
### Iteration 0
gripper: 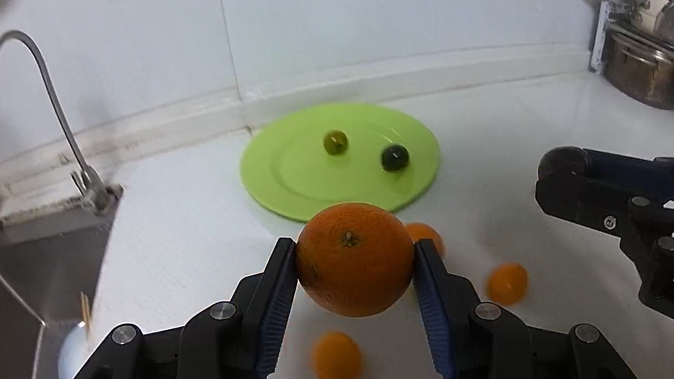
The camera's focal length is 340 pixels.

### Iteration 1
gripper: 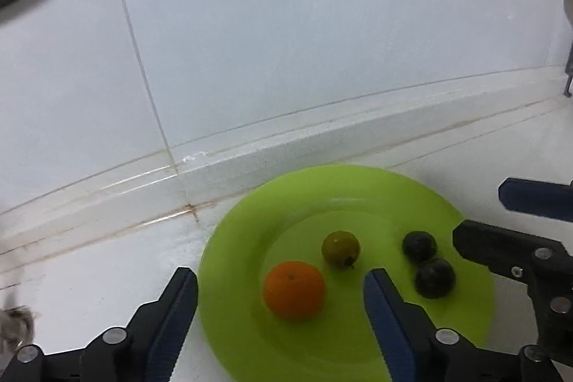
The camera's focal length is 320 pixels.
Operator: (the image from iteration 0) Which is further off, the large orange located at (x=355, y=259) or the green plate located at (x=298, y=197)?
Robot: That would be the green plate.
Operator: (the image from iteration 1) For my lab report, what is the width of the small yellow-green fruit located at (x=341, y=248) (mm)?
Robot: Somewhere near 28 millimetres.
